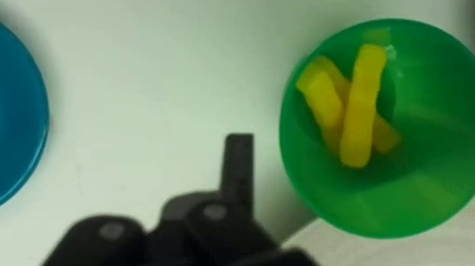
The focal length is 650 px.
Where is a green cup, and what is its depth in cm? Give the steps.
Position in the image: (388, 200)
Opposite edges: (388, 20), (388, 237)
Size in pixels = 237 − 20 = 217 px
Physical size ≈ 7.8 cm
Distance = focal length × physical size / size in pixels = 650 × 7.8 / 217 = 23.4 cm
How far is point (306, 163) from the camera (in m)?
0.256
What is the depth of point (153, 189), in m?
0.302
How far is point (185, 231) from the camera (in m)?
0.121
